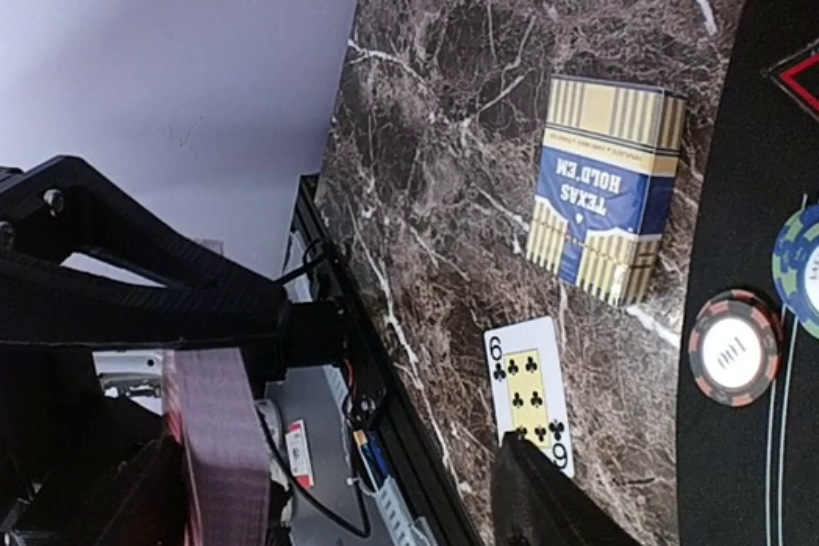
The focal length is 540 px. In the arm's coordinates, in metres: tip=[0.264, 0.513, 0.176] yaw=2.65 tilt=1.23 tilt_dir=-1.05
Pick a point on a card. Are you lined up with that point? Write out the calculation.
Card: at (521, 352)
Where the gripper would land if lowered vertically: (733, 353)
Error right in the image ≈ -0.136 m
Error up in the image ≈ -0.019 m
Image right, in the arm's axes = (cos(yaw), sin(yaw)) = (cos(2.65), sin(2.65)) = (-0.882, 0.472)
Image up, in the arm's axes = (-sin(yaw), cos(yaw)) = (-0.472, -0.882)
Move = error right × image right + error up × image up = -0.136 × (-0.882, 0.472) + (-0.019) × (-0.472, -0.882) = (0.129, -0.047) m
Goal = tip + move = (0.264, 0.513) + (0.129, -0.047) = (0.393, 0.466) m
Length of the move = √(0.129² + (-0.047)²) = 0.137 m
Lined up (within 0.02 m)? 0.137 ≥ 0.02, so no
